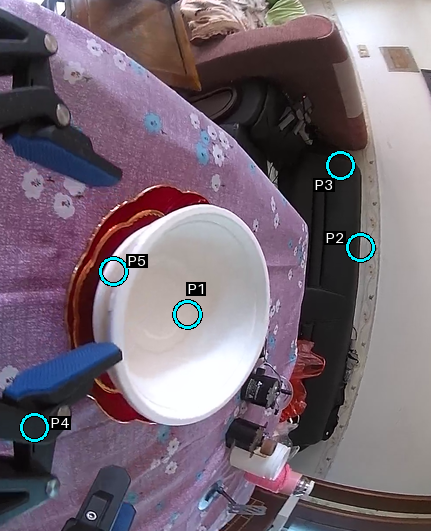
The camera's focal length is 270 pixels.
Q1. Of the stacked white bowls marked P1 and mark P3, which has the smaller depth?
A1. the stacked white bowls marked P1

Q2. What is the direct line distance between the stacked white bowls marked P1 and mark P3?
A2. roughly 1574 mm

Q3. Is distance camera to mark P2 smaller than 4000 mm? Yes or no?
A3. yes

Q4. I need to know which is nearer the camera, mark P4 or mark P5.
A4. mark P4

